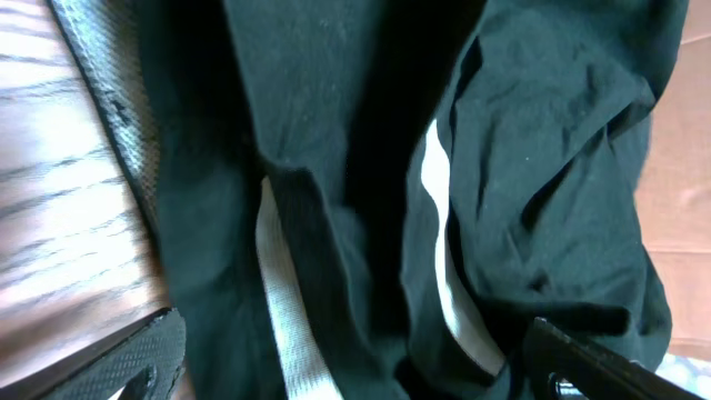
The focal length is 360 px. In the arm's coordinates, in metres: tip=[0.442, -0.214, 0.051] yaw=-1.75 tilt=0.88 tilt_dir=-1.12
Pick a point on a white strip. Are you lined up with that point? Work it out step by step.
White strip: at (300, 365)
Where the gripper would land if it went straight down: (297, 308)
Offset right in the image ≈ 0.000 m
Offset up in the image ≈ -0.017 m
Image right, in the arm's axes = (cos(yaw), sin(yaw)) = (cos(-1.75), sin(-1.75)) = (-0.178, -0.984)
Image up, in the arm's axes = (-sin(yaw), cos(yaw)) = (0.984, -0.178)
Move = offset right × image right + offset up × image up = 0.000 × (-0.178, -0.984) + (-0.017) × (0.984, -0.178) = (-0.017, 0.003) m
Target = tip + move = (0.442, -0.214) + (-0.017, 0.003) = (0.425, -0.211) m
Distance to move = √((-0.017)² + 0.003²) = 0.017 m
Lined up (within 0.02 m)? 0.017 < 0.02, so yes
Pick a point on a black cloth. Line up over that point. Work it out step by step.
Black cloth: at (529, 99)
Where the gripper would land if it went straight down: (297, 308)
Offset right in the image ≈ 0.089 m
Offset up in the image ≈ 0.078 m
Image right, in the arm's axes = (cos(yaw), sin(yaw)) = (cos(-1.75), sin(-1.75)) = (-0.178, -0.984)
Image up, in the arm's axes = (-sin(yaw), cos(yaw)) = (0.984, -0.178)
Move = offset right × image right + offset up × image up = 0.089 × (-0.178, -0.984) + 0.078 × (0.984, -0.178) = (0.061, -0.101) m
Target = tip + move = (0.442, -0.214) + (0.061, -0.101) = (0.503, -0.315) m
Distance to move = √(0.061² + (-0.101)²) = 0.118 m
Lined up to begin with (within 0.02 m)? 0.118 ≥ 0.02, so no
